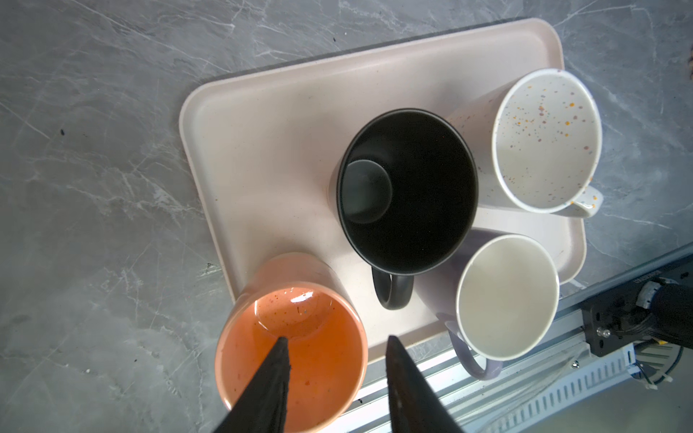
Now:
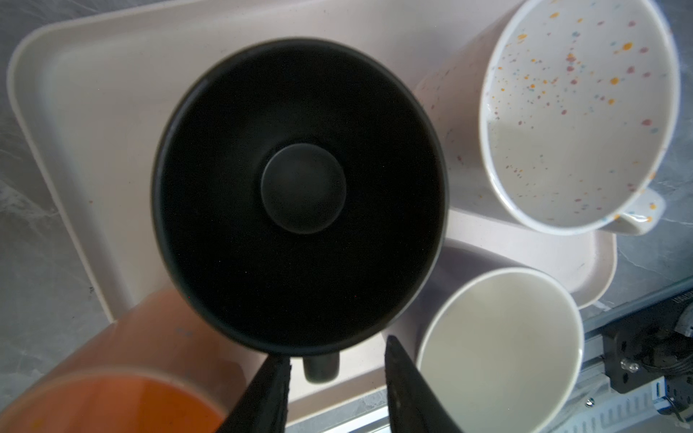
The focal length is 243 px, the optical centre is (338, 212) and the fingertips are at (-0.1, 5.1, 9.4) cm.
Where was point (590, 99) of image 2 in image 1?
[554, 132]
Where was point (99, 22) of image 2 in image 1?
[238, 81]
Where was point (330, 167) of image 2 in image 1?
[380, 176]
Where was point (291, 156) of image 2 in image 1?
[355, 168]
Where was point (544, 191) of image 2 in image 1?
[529, 190]
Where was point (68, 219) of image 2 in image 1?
[207, 211]
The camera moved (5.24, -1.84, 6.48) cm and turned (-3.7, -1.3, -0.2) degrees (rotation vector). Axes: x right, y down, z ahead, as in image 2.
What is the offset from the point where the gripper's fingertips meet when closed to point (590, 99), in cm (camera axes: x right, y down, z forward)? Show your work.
In image 1: (554, 132)
Lens distortion: small
Without the rotation = (554, 132) rotated by (3.7, 1.3, 0.2) degrees = (570, 113)
Parallax in x = 570 − 590 = -20 px
Pixels from centre = 570 − 338 = 232 px
Depth = (focal length × move right − pixels from centre × move ahead) ÷ parallax = (243 × 5.24 − 232 × 6.48) ÷ (-20) = (1273.32 − 1503.36) ÷ (-20) = -230.04 ÷ (-20) = 11.5 cm
Right of the camera ≈ 12.0 cm
Down from the camera ≈ -5.0 cm
Offset = (right, down, depth) − fingertips = (12.0, -5.0, 11.5) − (-0.1, 5.1, 9.4) = (12.1, -10.1, 2.1) cm
Would closing now pinch that exact spot? no
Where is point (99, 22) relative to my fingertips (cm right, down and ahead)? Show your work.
In image 1: (238, 81)
Lens distortion: small
Without the rotation = (238, 81) rotated by (3.7, 1.3, 0.2) degrees = (241, 61)
Parallax in x = 241 − 99 = 142 px
Pixels from centre = 241 − 338 = -97 px
Depth = (focal length × move right − pixels from centre × move ahead) ÷ parallax = (243 × 5.24 − (-97) × 6.48) ÷ 142 = (1273.32 − (-628.56)) ÷ 142 = 1901.88 ÷ 142 = 13.4 cm
Right of the camera ≈ -13.1 cm
Down from the camera ≈ -9.8 cm
Offset = (right, down, depth) − fingertips = (-13.1, -9.8, 13.4) − (-0.1, 5.1, 9.4) = (-13.0, -14.9, 4.0) cm
Would closing now pinch that exact spot? no
